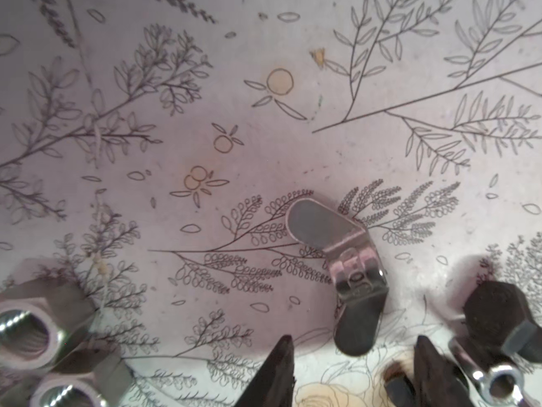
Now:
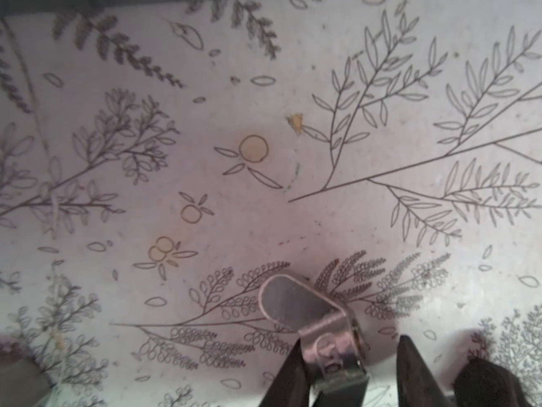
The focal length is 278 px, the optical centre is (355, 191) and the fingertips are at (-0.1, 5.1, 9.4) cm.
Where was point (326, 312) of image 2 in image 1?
[349, 231]
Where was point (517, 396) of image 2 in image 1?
[523, 302]
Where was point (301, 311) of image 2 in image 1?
[326, 230]
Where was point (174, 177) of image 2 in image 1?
[207, 109]
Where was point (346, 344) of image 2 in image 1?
[368, 257]
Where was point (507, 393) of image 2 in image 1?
[514, 300]
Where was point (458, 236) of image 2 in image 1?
[467, 166]
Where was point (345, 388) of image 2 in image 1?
[367, 299]
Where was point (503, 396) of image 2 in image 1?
[510, 304]
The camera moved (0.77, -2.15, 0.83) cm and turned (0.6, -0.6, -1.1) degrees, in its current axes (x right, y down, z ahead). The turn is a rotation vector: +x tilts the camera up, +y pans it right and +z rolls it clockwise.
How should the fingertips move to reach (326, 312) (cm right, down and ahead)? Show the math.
Match in image 1: (349, 231)
Lens distortion: small
Corrected for the turn = (349, 231) rotated by (-0.6, 0.6, 1.1) degrees = (351, 234)
Shift in y = 234 - 312 = -78 px
Pixels from centre = 234 - 191 = 43 px
Depth = (focal length × move down - pixels from centre × move ahead) / shift = (278 × (-2.15) - 43 × 0.83) / (-78) = (-597.7 - 35.69) / (-78) = -633.39 / (-78) = 8.1 cm
Right of the camera ≈ -0.8 cm
Down from the camera ≈ 3.3 cm
Offset = (right, down, depth) - fingertips = (-0.8, 3.3, 8.1) - (-0.1, 5.1, 9.4) = (-0.7, -1.8, -1.3) cm
Would closing now pinch that exact spot? no
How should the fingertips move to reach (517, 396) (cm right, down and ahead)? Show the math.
Match in image 1: (523, 302)
Lens distortion: small
Corrected for the turn = (523, 302) rotated by (-0.6, 0.6, 1.1) degrees = (526, 309)
Shift in y = 309 - 396 = -87 px
Pixels from centre = 309 - 191 = 118 px
Depth = (focal length × move down - pixels from centre × move ahead) / shift = (278 × (-2.15) - 118 × 0.83) / (-87) = (-597.7 - 97.94) / (-87) = -695.64 / (-87) = 8.0 cm
Right of the camera ≈ 4.7 cm
Down from the camera ≈ 5.5 cm
Offset = (right, down, depth) - fingertips = (4.7, 5.5, 8.0) - (-0.1, 5.1, 9.4) = (4.8, 0.4, -1.4) cm
Would closing now pinch that exact spot? maybe
